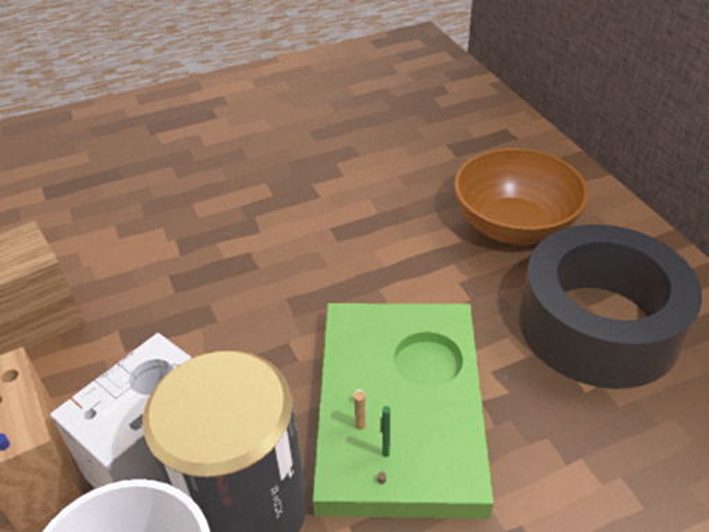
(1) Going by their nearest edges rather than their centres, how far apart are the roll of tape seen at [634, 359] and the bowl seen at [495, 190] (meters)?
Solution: 0.014
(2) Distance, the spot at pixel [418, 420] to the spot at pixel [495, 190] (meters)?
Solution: 0.257
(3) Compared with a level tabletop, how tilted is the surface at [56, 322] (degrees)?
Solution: 90
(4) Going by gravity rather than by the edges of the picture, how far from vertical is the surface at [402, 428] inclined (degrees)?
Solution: 90
